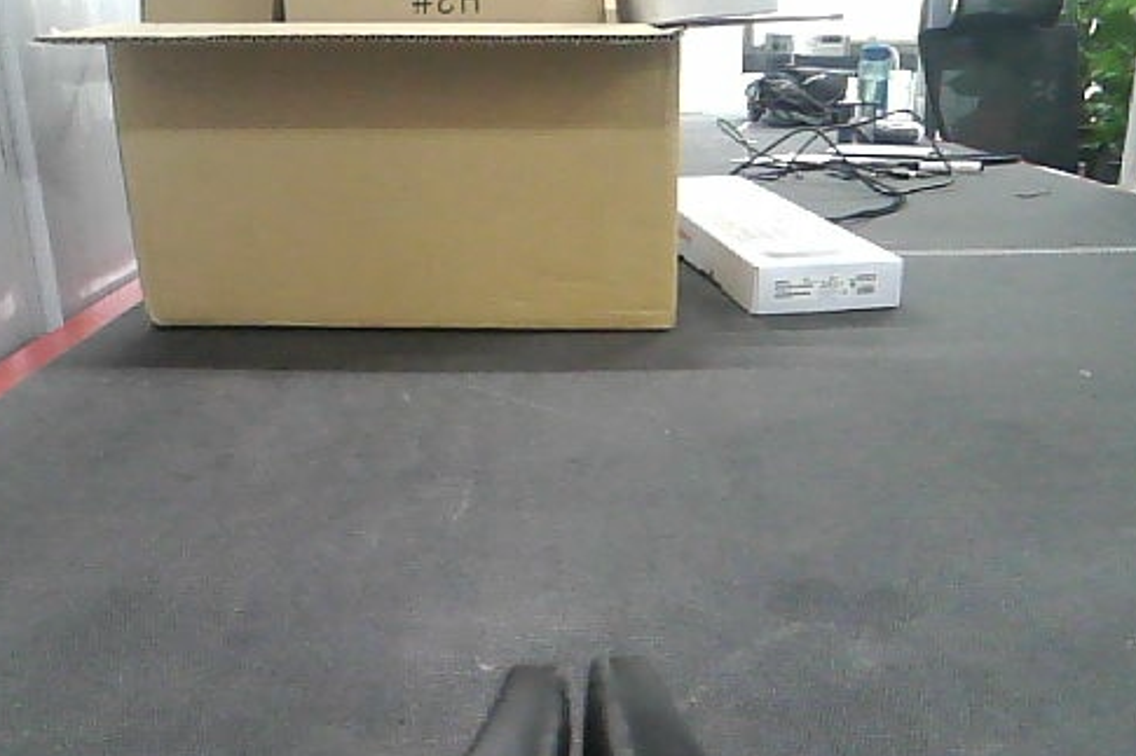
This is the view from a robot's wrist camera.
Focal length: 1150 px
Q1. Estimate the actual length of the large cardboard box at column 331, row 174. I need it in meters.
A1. approx. 0.440 meters

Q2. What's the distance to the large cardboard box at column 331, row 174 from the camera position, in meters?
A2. approx. 0.925 meters

